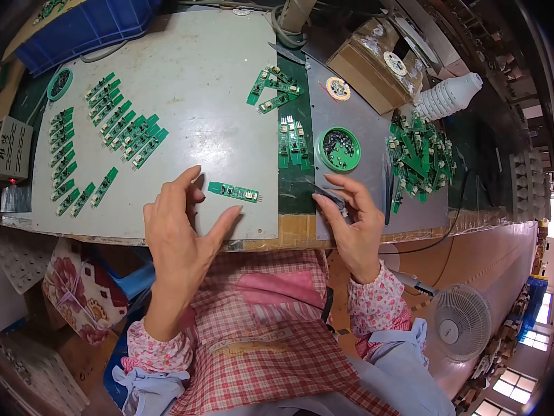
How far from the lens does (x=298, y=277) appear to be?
45.9 centimetres

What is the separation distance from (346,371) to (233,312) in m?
0.232

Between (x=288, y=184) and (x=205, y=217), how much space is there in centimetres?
11.8

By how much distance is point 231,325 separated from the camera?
0.336 m

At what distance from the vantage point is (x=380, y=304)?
26.4cm

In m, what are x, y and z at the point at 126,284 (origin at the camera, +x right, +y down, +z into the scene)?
(-0.476, 0.244, 0.520)

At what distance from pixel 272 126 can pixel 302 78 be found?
0.349 feet

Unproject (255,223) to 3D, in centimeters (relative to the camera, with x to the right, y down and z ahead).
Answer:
(-2.7, 2.0, 27.1)

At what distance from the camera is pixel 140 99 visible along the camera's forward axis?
23.1 centimetres

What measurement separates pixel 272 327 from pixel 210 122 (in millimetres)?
324

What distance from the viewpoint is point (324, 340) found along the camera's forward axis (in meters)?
0.258

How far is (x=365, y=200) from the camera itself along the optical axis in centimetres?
23.4

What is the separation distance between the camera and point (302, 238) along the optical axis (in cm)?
28.9

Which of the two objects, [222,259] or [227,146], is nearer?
[227,146]

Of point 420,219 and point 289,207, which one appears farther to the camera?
point 420,219

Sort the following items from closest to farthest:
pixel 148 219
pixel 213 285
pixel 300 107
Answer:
pixel 148 219
pixel 300 107
pixel 213 285

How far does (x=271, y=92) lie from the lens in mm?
273

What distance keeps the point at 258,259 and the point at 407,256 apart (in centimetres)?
151.5

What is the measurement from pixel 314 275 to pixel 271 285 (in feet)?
0.380

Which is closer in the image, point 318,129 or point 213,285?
point 318,129

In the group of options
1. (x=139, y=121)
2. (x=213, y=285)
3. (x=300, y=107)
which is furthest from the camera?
(x=213, y=285)

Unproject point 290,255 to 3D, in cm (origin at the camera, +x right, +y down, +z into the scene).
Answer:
(3.1, 10.8, 47.5)

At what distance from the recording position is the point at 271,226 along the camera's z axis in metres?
0.276
